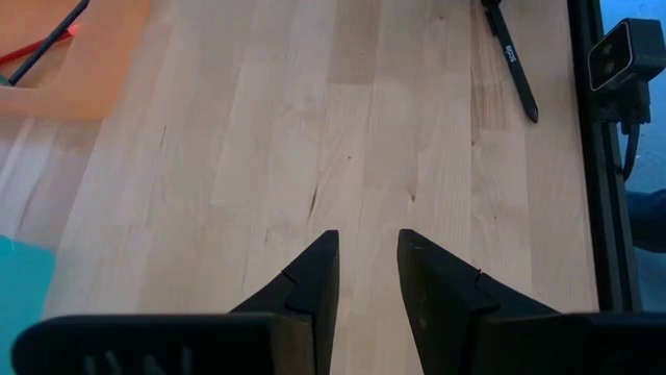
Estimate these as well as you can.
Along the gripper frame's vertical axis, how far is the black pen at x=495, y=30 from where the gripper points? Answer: 9.3 centimetres up
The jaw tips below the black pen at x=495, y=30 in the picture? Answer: Yes
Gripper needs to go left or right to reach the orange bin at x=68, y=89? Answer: Left
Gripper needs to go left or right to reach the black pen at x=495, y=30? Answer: Right
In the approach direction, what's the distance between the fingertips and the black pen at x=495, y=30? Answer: 27.7 centimetres
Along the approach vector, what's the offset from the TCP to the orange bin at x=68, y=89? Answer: 22.5 centimetres
